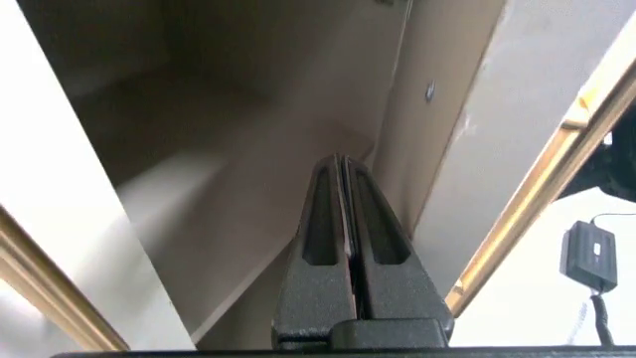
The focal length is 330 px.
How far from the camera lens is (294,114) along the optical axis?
20.94 inches

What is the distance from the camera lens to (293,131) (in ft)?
1.630

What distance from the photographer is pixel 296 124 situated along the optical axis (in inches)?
20.12

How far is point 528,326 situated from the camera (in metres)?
0.712
